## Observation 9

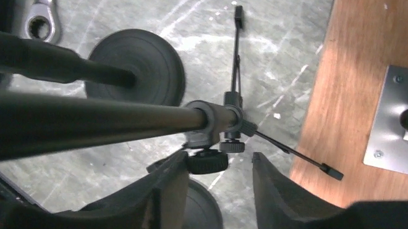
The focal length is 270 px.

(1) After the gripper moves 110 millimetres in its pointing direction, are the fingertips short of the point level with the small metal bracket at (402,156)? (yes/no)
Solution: No
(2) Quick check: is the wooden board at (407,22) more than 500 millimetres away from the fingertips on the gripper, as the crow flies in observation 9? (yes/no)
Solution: No
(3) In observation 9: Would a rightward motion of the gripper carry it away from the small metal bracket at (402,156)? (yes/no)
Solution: No
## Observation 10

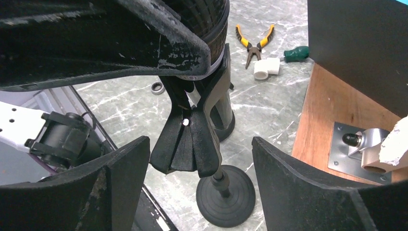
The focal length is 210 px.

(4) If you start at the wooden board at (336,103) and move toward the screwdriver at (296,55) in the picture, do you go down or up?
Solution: Up
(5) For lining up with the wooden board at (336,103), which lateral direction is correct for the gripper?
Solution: Right
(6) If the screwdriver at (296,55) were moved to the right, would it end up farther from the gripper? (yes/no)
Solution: Yes
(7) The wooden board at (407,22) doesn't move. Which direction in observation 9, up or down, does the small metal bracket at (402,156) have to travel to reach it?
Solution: Up
